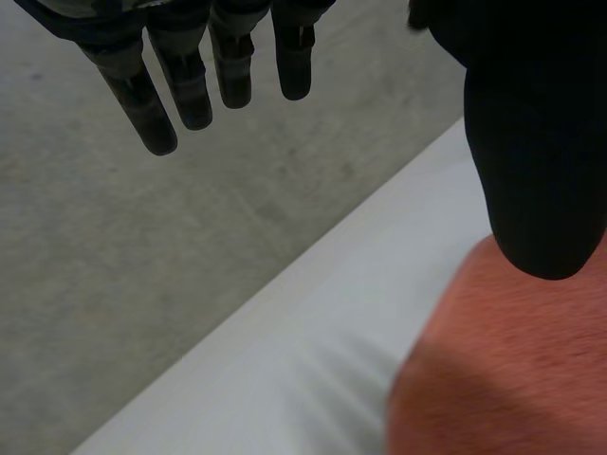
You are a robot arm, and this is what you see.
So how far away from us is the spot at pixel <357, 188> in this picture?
0.758 m

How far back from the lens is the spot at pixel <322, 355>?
0.372 m

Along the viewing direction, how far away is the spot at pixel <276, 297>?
0.603 m

